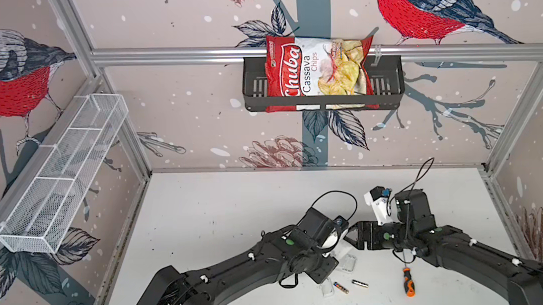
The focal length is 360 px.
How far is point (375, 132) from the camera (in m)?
1.183
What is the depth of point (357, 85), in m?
0.885
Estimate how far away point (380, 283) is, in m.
0.962
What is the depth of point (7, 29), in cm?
71.4
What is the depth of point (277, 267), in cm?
60.4
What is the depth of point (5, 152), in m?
0.709
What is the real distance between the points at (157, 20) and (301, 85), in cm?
39.7
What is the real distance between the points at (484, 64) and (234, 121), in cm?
73.6
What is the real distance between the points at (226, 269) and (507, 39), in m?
0.932
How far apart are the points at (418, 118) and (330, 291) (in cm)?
61.1
